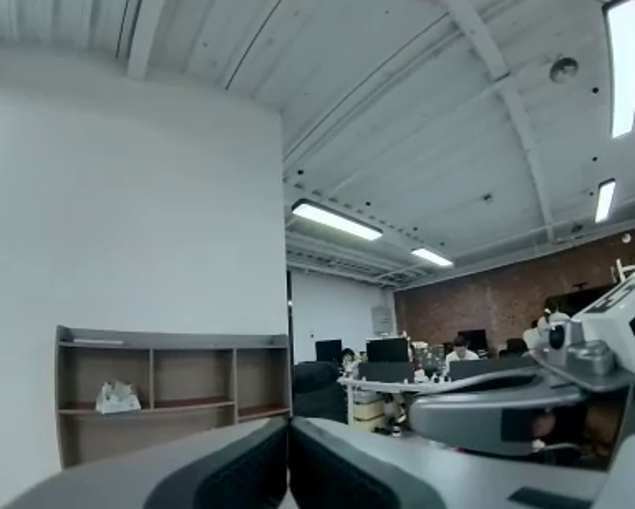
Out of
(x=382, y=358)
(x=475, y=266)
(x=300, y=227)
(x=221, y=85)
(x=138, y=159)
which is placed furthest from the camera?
(x=475, y=266)

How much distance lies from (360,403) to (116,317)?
3219mm

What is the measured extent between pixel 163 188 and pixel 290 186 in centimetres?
171.6

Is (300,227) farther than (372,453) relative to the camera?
Yes

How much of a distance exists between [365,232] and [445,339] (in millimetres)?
3443

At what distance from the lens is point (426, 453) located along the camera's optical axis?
6.0 centimetres

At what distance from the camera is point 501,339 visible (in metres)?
4.059

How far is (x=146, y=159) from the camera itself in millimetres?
1028

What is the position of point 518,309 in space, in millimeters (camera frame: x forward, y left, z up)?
(4003, -3756, -873)

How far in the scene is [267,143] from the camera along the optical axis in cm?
159.1

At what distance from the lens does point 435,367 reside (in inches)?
102.04

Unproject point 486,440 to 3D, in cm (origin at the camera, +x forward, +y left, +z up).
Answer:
(10.5, -10.0, -10.0)

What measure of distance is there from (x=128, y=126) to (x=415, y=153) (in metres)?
2.285

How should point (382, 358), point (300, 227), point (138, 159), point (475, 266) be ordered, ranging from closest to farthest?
1. point (138, 159)
2. point (382, 358)
3. point (300, 227)
4. point (475, 266)

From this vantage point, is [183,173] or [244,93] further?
[244,93]

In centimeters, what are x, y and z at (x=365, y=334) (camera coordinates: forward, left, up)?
(463.3, -94.7, -150.8)

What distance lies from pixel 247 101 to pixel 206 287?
136.2 cm

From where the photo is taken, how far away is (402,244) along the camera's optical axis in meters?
3.933

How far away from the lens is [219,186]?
49.07 inches

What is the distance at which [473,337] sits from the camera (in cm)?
415.9

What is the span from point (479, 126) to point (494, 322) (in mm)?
3831

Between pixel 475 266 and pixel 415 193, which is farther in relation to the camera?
pixel 475 266

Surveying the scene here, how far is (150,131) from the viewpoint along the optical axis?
1082 millimetres
